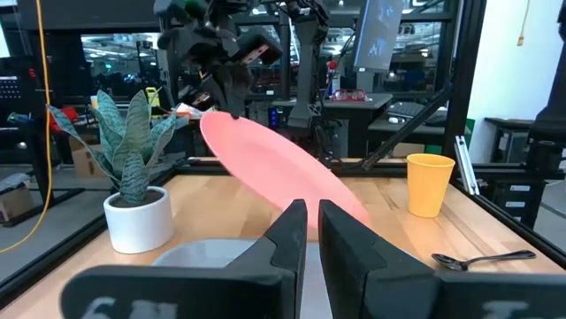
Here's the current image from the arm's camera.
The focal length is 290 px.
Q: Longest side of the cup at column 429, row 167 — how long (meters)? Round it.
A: 0.13
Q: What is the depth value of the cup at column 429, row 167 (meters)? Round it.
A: 0.51
